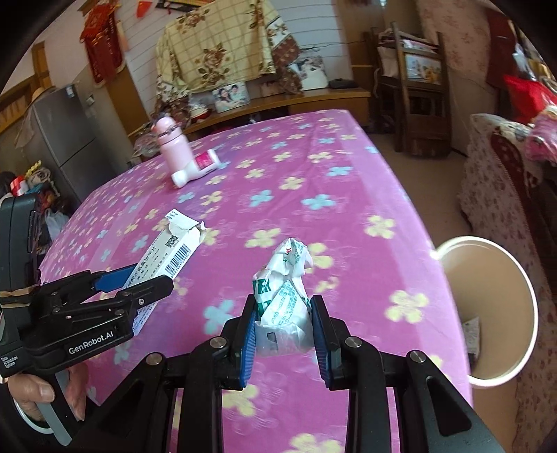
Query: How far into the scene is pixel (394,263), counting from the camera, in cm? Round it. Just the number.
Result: 21
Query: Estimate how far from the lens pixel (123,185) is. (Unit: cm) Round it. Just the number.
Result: 68
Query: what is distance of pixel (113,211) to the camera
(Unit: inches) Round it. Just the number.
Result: 21
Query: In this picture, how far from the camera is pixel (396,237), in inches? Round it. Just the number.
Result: 9
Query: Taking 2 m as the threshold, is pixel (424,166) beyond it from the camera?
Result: No
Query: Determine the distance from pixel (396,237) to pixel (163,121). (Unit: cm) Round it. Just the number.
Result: 51
